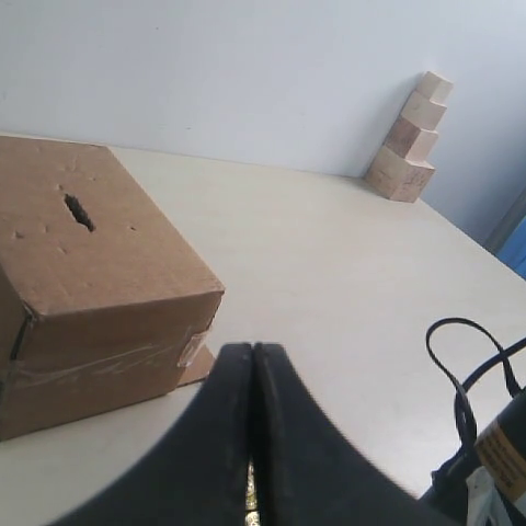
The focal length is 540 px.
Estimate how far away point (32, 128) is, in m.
0.661
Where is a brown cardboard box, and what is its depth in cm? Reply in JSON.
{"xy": [77, 301], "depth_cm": 29.2}
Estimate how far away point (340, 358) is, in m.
0.533
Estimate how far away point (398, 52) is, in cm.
89.7
